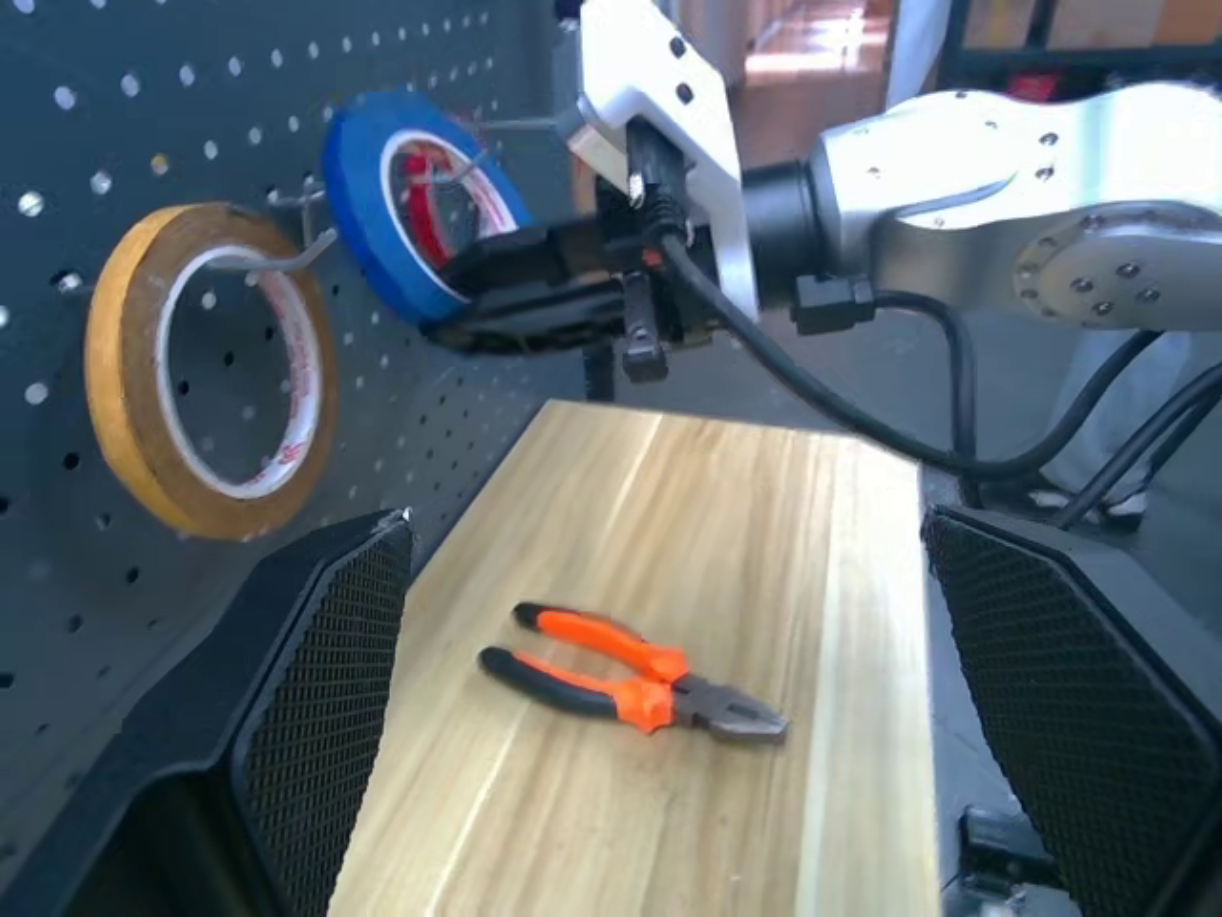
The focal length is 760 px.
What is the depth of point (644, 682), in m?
0.351
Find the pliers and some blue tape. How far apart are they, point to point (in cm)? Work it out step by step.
Pliers: at (663, 696), depth: about 34.5 cm
Blue tape: at (363, 128), depth: about 25.3 cm
Offset across the image: about 24.5 cm
Depth offset = 34.5 - 25.3 = 9.2 cm
Total distance = sqrt(offset across the image^2 + depth offset^2) = sqrt(24.5^2 + 9.2^2) = 26.2 cm
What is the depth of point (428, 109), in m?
0.293
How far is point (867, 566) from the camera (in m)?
0.431
